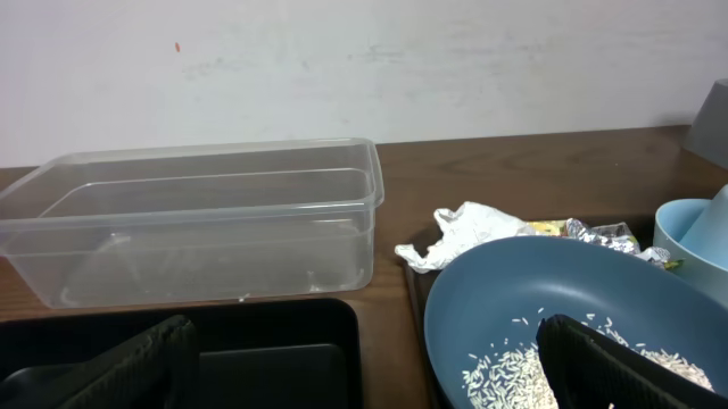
<question>So how far away from us is the dark-blue bowl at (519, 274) in this picture? Tell me briefly.</question>
<answer>It's 31.1 cm away.</answer>
<question>Tell me if the dark-blue bowl is further right than the fingers. (yes/no)</question>
<answer>yes</answer>
